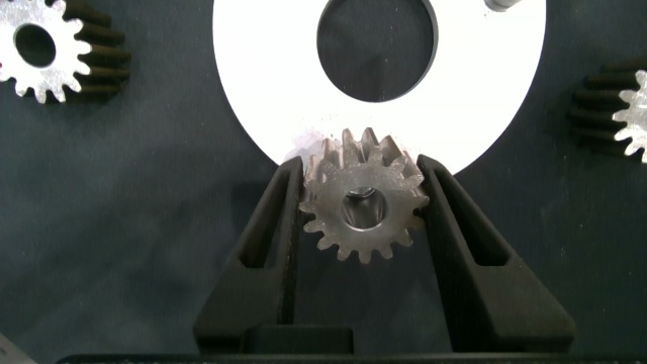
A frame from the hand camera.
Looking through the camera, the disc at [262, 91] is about 14.2 centimeters away.
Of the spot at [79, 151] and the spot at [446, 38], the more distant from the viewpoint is the spot at [79, 151].
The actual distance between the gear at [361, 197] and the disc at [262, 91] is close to 6.6 centimeters.
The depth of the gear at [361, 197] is 11.5 centimeters.
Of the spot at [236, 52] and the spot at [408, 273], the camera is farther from the spot at [408, 273].
